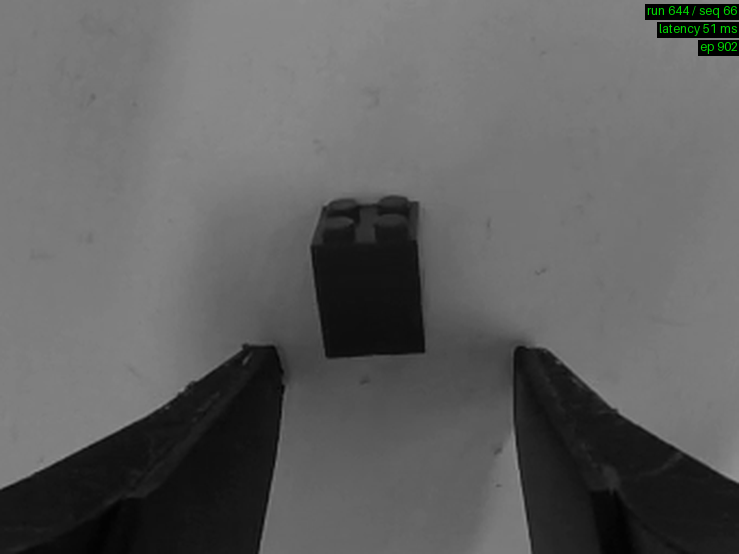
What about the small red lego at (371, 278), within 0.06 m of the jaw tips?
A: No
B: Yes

B

